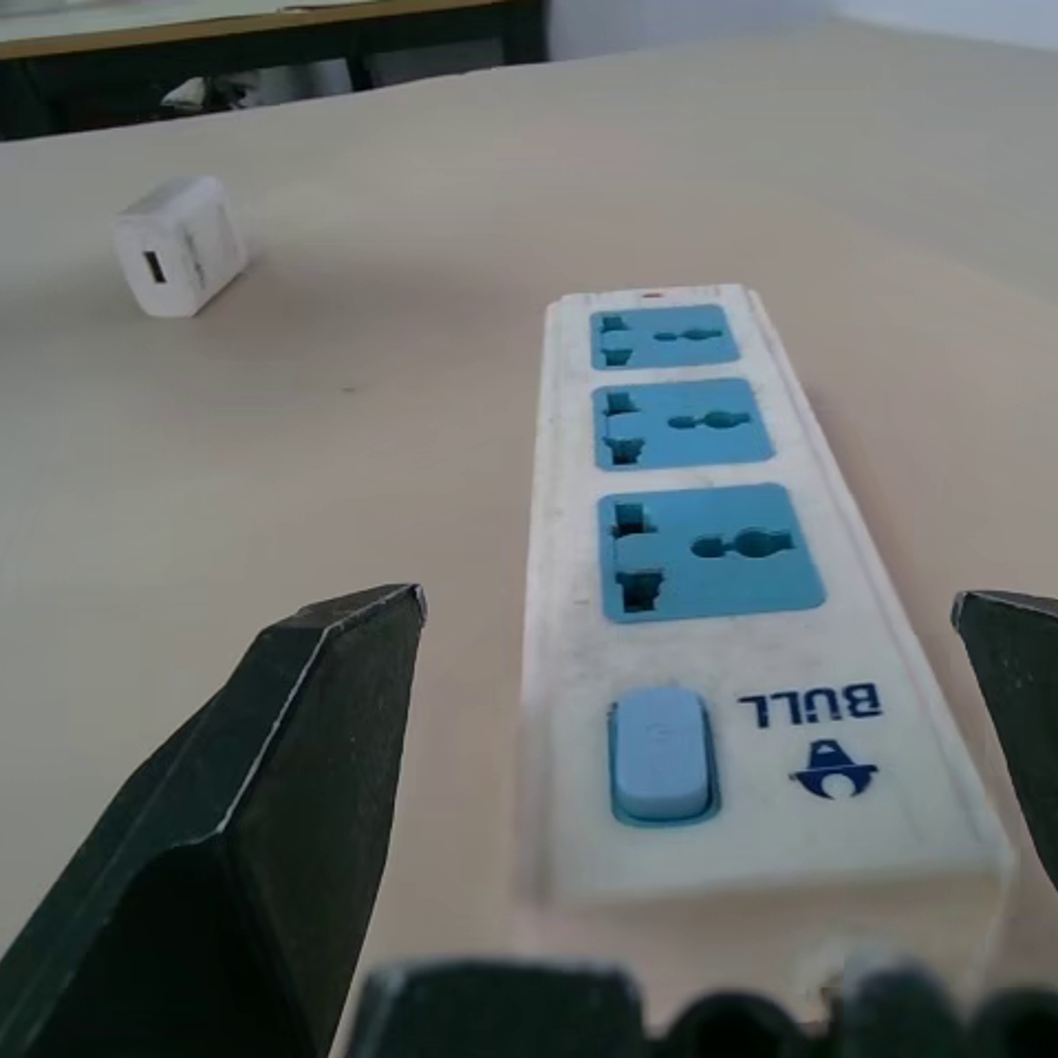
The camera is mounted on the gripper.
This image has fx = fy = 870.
width of the blue switch: 12 mm
the white charger depth value: 304 mm
the blue switch observed depth: 104 mm
the blue switch distance from the white charger: 286 mm
